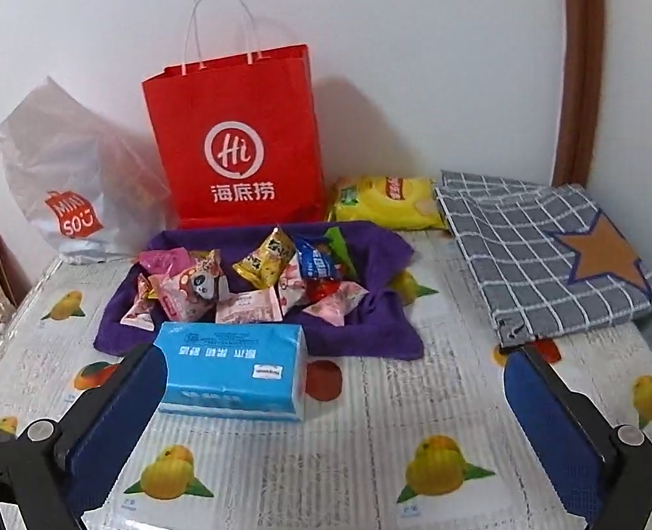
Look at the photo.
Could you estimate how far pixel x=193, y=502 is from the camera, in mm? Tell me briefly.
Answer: Looking through the camera, pixel x=193, y=502 is about 293mm away.
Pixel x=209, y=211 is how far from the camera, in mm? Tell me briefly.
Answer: Pixel x=209, y=211 appears at a camera distance of 575mm.
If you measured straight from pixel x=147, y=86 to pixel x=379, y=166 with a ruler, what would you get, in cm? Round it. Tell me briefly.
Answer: Between pixel x=147, y=86 and pixel x=379, y=166, the distance is 40cm.
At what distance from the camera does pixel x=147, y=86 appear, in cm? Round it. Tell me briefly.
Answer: In this image, the depth of pixel x=147, y=86 is roughly 45cm.
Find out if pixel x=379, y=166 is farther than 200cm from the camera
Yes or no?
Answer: No
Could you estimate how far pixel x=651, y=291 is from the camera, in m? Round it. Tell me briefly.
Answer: In this image, the depth of pixel x=651, y=291 is roughly 0.39m.
